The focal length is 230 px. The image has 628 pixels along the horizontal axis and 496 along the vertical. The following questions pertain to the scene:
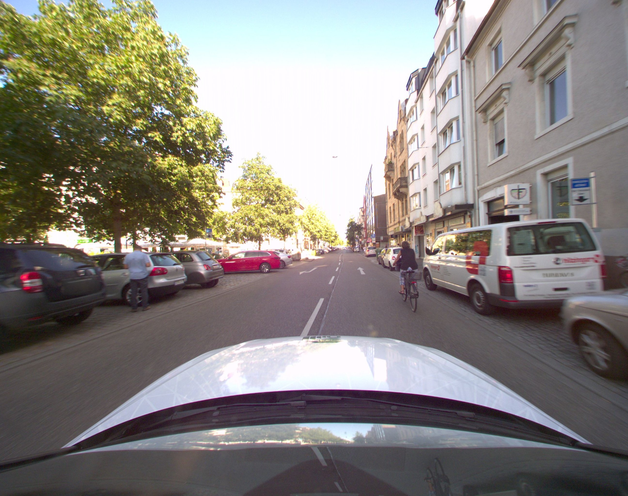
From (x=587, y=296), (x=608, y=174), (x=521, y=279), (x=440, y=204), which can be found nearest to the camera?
(x=587, y=296)

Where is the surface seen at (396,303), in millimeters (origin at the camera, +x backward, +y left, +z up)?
(-6377, -2109, -1520)

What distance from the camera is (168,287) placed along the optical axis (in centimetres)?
671

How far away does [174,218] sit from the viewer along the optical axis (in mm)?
12550

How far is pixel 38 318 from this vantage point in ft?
11.7

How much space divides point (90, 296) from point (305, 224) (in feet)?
148

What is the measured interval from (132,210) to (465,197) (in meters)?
18.2

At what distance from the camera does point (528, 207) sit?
9221mm

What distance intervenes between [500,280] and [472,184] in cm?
1090

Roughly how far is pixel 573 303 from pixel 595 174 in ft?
21.5

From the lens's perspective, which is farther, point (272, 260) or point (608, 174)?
point (272, 260)

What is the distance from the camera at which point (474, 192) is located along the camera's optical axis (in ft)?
43.0

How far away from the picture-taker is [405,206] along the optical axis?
28.5 meters

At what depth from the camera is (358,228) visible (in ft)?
237

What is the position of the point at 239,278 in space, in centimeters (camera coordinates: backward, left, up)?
(-1224, 411, -166)

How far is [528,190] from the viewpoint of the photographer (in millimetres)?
9067

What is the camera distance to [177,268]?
7133 millimetres

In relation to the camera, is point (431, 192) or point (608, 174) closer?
point (608, 174)

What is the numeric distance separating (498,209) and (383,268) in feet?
24.9

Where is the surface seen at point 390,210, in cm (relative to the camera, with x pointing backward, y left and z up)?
(-3840, -1186, 580)

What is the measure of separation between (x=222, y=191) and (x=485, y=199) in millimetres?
12966

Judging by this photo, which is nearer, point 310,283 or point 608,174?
point 608,174

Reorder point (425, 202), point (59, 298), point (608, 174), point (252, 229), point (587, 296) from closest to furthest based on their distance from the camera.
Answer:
1. point (587, 296)
2. point (59, 298)
3. point (608, 174)
4. point (425, 202)
5. point (252, 229)
